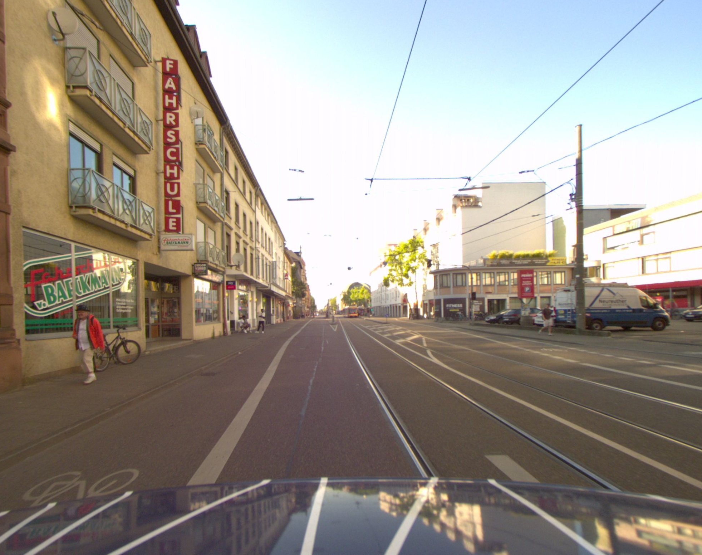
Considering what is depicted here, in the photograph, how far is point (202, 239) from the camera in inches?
649

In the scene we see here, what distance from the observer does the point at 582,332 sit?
1817cm

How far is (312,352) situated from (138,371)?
6516 mm

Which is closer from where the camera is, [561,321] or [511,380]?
[511,380]

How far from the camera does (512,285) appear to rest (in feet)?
136

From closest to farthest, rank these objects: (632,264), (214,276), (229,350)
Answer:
1. (229,350)
2. (214,276)
3. (632,264)

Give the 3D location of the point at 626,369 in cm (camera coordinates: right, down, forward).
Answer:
(844, 290, 1056)

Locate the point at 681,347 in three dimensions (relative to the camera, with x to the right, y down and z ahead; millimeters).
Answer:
(14441, 3190, 15381)

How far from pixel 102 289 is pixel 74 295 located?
41.0 inches

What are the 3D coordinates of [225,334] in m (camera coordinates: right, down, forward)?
(-7.71, 3.49, 18.98)

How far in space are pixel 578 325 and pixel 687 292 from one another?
71.3 ft

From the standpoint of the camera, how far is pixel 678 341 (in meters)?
18.0

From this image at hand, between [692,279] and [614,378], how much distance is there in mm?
32355

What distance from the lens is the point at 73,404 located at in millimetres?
5304

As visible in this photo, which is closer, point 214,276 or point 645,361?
point 645,361

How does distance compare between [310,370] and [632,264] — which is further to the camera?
[632,264]

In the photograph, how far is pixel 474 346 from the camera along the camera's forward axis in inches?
686

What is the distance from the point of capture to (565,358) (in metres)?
13.1

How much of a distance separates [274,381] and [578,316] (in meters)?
17.7

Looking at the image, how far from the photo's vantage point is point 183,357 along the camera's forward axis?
36.0 feet

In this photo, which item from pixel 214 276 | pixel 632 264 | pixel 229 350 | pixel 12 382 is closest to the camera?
pixel 12 382

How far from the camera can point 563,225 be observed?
47.8m

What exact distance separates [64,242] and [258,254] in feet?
78.1
